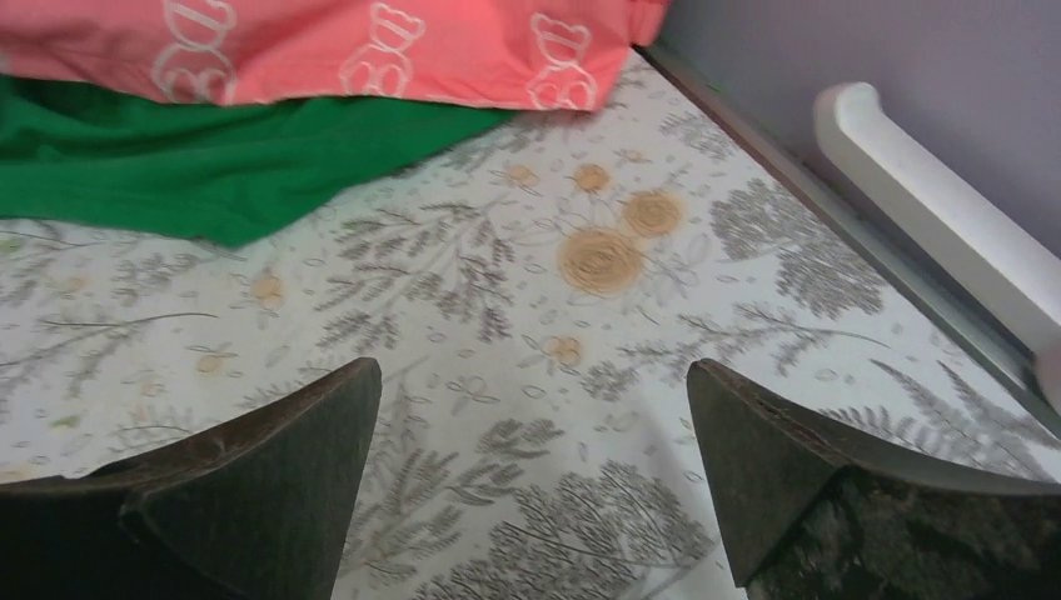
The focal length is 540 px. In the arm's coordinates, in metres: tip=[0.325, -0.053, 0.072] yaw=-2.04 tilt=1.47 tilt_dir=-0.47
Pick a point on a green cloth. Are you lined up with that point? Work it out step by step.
Green cloth: at (119, 161)
Spot straight below the gripper: (537, 456)
Error right in the picture ≈ -0.200 m
Error up in the picture ≈ 0.134 m
Picture right, in the arm's axes = (cos(yaw), sin(yaw)) = (cos(-2.04), sin(-2.04)) = (-0.452, -0.892)
Picture up, in the arm's axes = (-sin(yaw), cos(yaw)) = (0.892, -0.452)
Move = error right × picture right + error up × picture up = -0.200 × (-0.452, -0.892) + 0.134 × (0.892, -0.452) = (0.210, 0.118) m
Goal = tip + move = (0.325, -0.053) + (0.210, 0.118) = (0.535, 0.065) m
Length of the move = √(0.210² + 0.118²) = 0.241 m
Lined up (within 0.02 m)? 0.241 ≥ 0.02, so no
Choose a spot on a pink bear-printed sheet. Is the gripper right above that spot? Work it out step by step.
Pink bear-printed sheet: at (477, 53)
Spot straight below the gripper: (537, 456)
Error right in the picture ≈ -0.034 m
Error up in the picture ≈ 0.227 m
Picture right, in the arm's axes = (cos(yaw), sin(yaw)) = (cos(-2.04), sin(-2.04)) = (-0.452, -0.892)
Picture up, in the arm's axes = (-sin(yaw), cos(yaw)) = (0.892, -0.452)
Move = error right × picture right + error up × picture up = -0.034 × (-0.452, -0.892) + 0.227 × (0.892, -0.452) = (0.218, -0.072) m
Goal = tip + move = (0.325, -0.053) + (0.218, -0.072) = (0.543, -0.125) m
Length of the move = √(0.218² + (-0.072)²) = 0.230 m
Lined up (within 0.02 m)? 0.230 ≥ 0.02, so no
